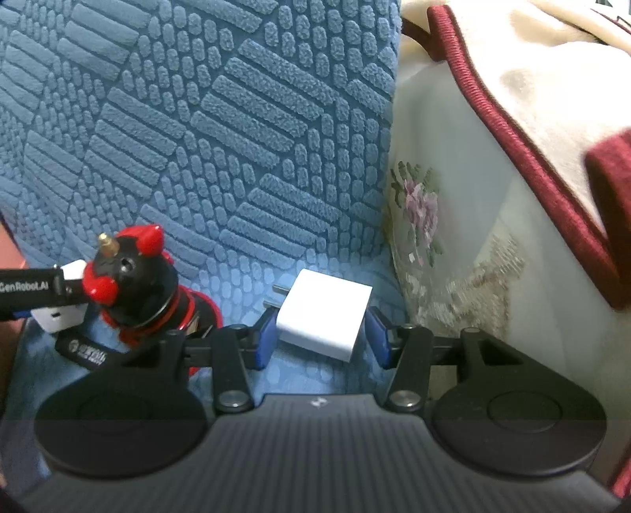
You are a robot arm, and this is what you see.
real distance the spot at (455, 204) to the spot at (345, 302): 7.0 cm
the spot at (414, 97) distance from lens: 14.7 cm
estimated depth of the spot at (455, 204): 12.2 cm
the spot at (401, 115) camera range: 16.7 cm
